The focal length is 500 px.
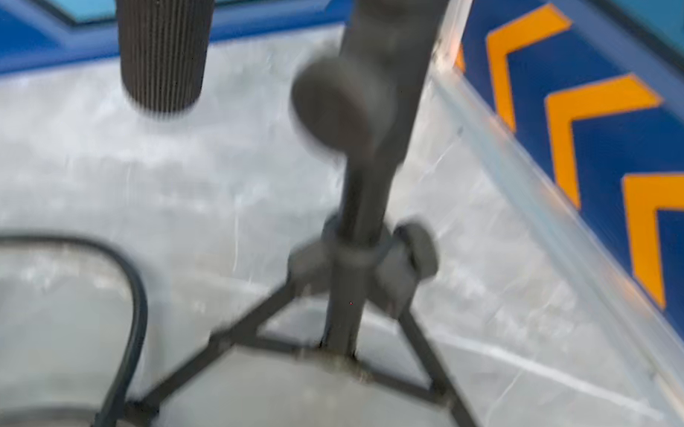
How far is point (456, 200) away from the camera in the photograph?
316mm

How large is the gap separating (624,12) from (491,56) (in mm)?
130

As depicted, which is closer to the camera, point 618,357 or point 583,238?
point 618,357

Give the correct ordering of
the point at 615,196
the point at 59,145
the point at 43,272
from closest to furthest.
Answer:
the point at 43,272
the point at 59,145
the point at 615,196

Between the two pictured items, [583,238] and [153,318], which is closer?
[153,318]

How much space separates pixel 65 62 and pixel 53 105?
0.074 metres

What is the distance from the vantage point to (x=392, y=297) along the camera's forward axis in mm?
161

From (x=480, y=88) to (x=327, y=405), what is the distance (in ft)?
1.096

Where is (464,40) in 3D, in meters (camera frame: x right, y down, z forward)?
(0.108, -0.145, 0.487)

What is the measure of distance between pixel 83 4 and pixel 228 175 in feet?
0.631

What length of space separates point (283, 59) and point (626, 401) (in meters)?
0.312

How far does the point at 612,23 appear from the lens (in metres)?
0.340

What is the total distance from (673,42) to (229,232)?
0.267m

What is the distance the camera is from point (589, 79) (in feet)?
1.179

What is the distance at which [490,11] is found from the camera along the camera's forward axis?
17.61 inches

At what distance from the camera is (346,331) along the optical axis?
0.645 feet

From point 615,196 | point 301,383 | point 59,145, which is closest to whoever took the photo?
point 301,383

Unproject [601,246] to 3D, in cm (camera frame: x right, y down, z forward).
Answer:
(17.7, 2.3, 36.3)

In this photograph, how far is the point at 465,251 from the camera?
28.9 centimetres

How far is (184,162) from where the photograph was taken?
318 mm

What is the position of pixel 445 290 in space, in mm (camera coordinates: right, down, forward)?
(54, 39, 271)

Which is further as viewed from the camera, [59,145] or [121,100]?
[121,100]

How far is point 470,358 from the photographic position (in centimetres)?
24.5
